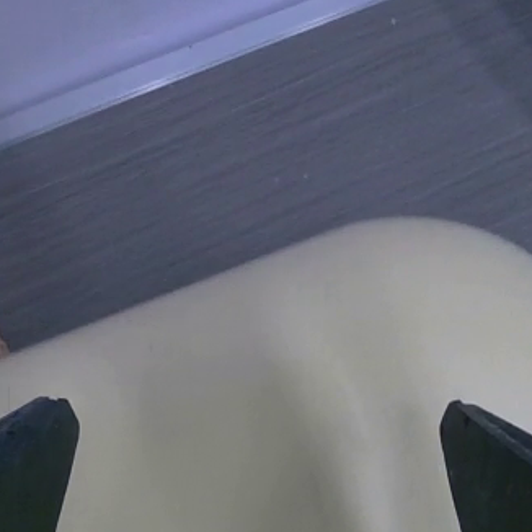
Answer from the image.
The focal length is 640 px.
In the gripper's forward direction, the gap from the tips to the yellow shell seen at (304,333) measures 5 cm.
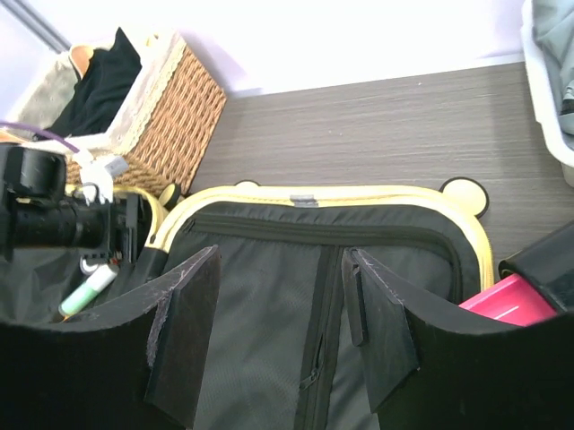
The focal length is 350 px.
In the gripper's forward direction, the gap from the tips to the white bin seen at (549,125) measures 20 cm.
